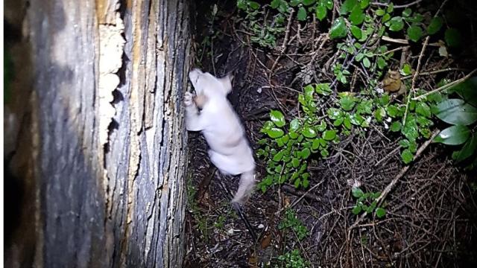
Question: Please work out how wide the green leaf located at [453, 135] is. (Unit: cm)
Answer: From the image, the width of the green leaf located at [453, 135] is estimated at 4 centimetres.

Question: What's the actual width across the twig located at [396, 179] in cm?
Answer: The real width of the twig located at [396, 179] is roughly 1 centimetre.

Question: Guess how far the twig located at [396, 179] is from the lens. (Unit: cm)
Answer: From the viewpoint of this photo, the twig located at [396, 179] is 175 centimetres away.

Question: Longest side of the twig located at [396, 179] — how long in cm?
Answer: At its longest, the twig located at [396, 179] measures roughly 33 centimetres.

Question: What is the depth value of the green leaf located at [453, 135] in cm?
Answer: The green leaf located at [453, 135] sits 153 centimetres from the camera.

